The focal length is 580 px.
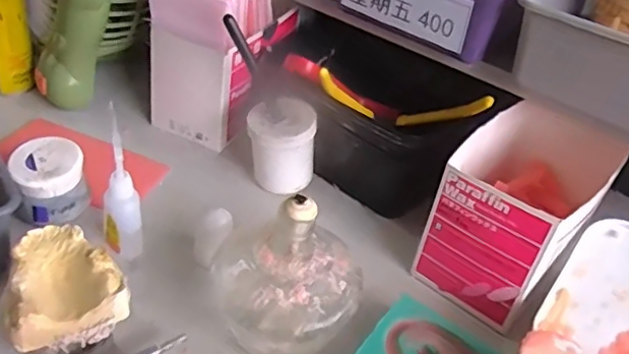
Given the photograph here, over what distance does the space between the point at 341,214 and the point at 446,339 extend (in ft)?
0.494

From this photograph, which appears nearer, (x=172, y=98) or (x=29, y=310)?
(x=29, y=310)

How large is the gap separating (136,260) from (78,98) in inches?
8.50

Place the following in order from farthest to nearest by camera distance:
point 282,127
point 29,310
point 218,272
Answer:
point 282,127, point 218,272, point 29,310

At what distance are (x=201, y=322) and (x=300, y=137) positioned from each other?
162 millimetres

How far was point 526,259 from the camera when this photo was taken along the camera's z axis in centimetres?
38.5

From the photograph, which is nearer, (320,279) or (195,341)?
(320,279)

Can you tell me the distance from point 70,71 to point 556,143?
44.8cm

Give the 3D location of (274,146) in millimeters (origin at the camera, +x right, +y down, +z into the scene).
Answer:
(-32, -24, 460)

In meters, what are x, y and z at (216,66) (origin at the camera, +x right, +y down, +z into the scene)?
(-0.086, -0.096, 0.499)

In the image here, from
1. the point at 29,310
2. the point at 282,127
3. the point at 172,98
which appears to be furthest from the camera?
the point at 172,98

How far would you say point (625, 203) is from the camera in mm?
581

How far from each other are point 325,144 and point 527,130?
0.575ft

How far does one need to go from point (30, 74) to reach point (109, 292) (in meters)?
0.338

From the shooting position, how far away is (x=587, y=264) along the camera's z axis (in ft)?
1.325

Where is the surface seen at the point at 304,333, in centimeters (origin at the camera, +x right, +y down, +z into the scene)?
(-0.6, 8.8, 33.6)

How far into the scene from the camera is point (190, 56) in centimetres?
51.1

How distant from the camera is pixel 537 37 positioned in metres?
0.412

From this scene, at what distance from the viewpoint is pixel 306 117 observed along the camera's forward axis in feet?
1.598

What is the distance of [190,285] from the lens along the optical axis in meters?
0.421

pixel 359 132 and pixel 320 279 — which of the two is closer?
pixel 320 279

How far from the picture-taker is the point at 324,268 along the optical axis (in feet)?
1.154

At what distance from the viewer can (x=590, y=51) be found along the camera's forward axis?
0.410 m
